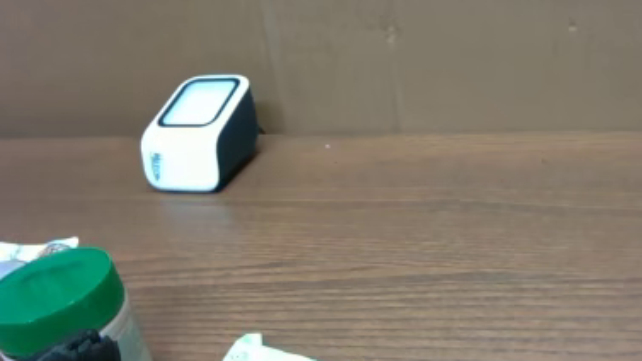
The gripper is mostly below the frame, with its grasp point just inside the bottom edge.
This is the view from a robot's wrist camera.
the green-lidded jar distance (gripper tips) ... 27.4 cm
